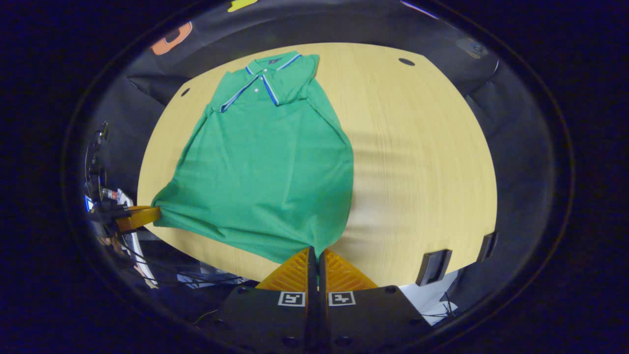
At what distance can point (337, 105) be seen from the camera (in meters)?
0.261

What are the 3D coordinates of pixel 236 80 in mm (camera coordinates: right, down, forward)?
(-230, -333, 325)

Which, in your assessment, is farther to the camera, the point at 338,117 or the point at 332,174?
the point at 338,117

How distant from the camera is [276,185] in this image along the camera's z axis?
0.235 m

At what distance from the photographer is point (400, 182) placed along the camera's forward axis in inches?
8.49

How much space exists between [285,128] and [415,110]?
0.263 meters

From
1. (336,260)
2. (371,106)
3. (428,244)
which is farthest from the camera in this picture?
(371,106)

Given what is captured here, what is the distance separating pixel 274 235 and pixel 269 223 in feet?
0.072

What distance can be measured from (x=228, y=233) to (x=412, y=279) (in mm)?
325

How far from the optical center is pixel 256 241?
0.697ft

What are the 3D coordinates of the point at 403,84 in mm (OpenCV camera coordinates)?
(210, -262, 261)

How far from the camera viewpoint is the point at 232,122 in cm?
27.6

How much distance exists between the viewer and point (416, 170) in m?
0.215

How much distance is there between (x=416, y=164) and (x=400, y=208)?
0.085m

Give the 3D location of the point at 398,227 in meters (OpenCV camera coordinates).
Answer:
(0.124, 0.078, 0.202)

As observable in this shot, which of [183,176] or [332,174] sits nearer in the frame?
[332,174]

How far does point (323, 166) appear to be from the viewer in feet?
0.767

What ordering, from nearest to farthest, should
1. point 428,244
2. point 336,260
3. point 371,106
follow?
point 336,260
point 428,244
point 371,106

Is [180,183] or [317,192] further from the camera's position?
[180,183]

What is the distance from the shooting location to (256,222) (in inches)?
8.82

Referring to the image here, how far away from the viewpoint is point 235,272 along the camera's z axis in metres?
0.217

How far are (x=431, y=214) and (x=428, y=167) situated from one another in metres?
0.087

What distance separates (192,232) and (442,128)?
1.896 ft
